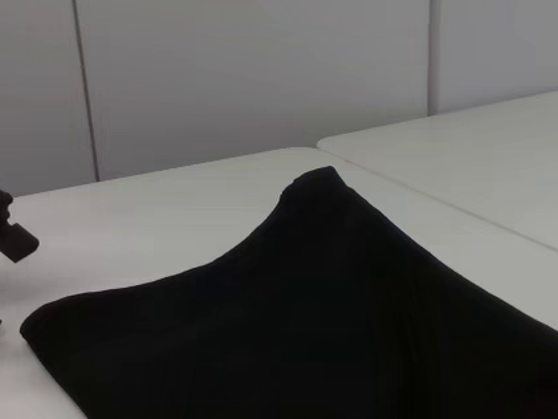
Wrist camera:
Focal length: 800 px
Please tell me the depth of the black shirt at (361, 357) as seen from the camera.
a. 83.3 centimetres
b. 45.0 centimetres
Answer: b. 45.0 centimetres
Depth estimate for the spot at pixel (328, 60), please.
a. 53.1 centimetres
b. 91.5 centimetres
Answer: b. 91.5 centimetres
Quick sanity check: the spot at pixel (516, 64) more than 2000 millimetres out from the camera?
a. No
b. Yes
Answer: a. No
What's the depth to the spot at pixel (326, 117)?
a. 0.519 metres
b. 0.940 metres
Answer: b. 0.940 metres
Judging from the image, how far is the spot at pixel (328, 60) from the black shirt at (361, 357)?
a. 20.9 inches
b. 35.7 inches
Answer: a. 20.9 inches
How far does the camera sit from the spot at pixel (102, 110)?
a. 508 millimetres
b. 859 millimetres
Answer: b. 859 millimetres
